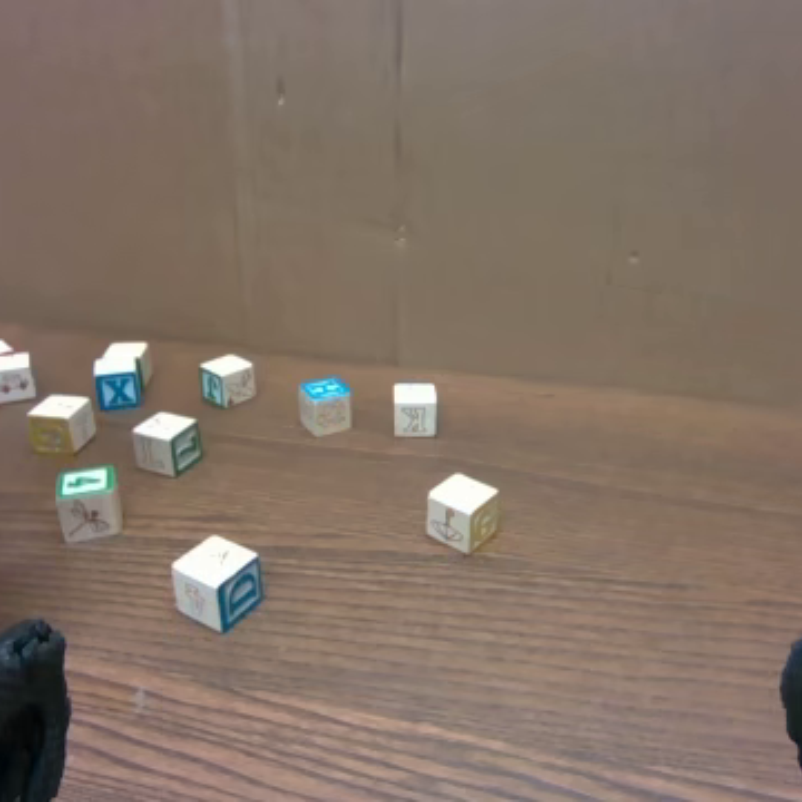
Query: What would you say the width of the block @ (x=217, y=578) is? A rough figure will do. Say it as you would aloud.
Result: Forty-four millimetres.
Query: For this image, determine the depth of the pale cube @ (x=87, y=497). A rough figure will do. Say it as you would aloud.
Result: Four hundred one millimetres.
